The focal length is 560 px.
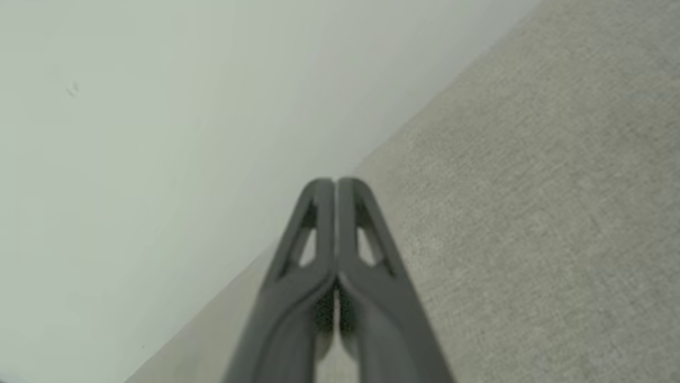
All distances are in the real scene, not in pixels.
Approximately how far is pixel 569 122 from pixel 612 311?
114mm

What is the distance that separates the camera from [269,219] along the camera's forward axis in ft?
2.493

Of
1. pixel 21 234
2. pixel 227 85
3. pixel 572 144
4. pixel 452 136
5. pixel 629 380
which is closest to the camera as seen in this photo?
pixel 629 380

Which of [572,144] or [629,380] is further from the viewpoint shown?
[572,144]

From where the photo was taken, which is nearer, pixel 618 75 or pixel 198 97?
pixel 618 75

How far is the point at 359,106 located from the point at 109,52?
29.9cm

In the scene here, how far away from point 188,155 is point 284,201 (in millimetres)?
139

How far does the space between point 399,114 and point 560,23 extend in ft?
1.043

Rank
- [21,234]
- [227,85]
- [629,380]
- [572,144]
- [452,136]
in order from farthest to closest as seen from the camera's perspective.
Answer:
[21,234] → [227,85] → [452,136] → [572,144] → [629,380]

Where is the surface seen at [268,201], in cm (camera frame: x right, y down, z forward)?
(-9.7, 1.3, 74.3)

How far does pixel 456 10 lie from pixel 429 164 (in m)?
0.292

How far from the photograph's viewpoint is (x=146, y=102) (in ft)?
2.181

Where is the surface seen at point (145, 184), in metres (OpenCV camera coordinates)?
(-0.259, -0.009, 0.732)

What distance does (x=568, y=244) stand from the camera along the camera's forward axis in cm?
24.2

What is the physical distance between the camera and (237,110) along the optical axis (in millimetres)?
670

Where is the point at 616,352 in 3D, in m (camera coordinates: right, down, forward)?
(0.098, 0.057, 0.200)

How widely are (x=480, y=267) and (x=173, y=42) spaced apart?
47.9cm

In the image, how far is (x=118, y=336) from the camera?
90.6 cm

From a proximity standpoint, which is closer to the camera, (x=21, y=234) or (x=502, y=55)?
(x=502, y=55)

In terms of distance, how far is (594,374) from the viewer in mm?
202

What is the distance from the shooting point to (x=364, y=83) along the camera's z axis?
0.648 metres

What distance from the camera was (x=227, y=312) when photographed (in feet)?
1.703

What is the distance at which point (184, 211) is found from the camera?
0.757 m
